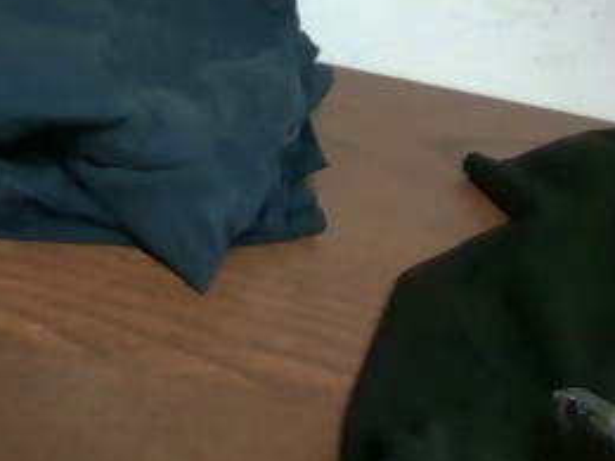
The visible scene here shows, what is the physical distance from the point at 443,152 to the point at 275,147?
0.20 meters

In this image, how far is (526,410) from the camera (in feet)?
1.17

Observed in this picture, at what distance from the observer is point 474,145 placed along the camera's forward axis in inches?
22.24

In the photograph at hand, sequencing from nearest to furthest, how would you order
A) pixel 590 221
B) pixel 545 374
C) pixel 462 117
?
pixel 545 374, pixel 590 221, pixel 462 117

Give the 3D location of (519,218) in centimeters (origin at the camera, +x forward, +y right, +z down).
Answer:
(48.2, 12.2, -0.8)

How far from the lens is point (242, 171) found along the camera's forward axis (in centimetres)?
36.3

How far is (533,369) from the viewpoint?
38.0 centimetres

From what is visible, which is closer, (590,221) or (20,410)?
(20,410)

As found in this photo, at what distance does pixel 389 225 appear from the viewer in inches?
17.75

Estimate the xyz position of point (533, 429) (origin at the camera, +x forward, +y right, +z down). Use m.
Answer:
(0.348, 0.091, 0.082)

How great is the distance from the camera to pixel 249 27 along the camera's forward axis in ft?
1.47

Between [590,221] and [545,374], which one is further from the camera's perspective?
[590,221]

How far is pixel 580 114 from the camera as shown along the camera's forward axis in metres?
0.66

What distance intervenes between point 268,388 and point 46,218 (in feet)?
0.43

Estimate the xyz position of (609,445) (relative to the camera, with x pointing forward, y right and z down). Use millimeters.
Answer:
(89, 31, 22)

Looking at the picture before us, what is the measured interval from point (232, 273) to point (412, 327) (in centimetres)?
8.8

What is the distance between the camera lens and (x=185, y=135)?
34.3 cm

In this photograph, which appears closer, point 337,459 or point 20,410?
point 20,410

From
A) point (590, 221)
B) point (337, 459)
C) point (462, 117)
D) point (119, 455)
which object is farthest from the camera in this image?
point (462, 117)

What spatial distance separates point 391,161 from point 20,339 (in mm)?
284

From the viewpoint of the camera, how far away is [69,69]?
33.1cm

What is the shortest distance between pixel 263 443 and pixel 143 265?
4.22 inches

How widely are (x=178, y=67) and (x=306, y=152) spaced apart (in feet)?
0.29
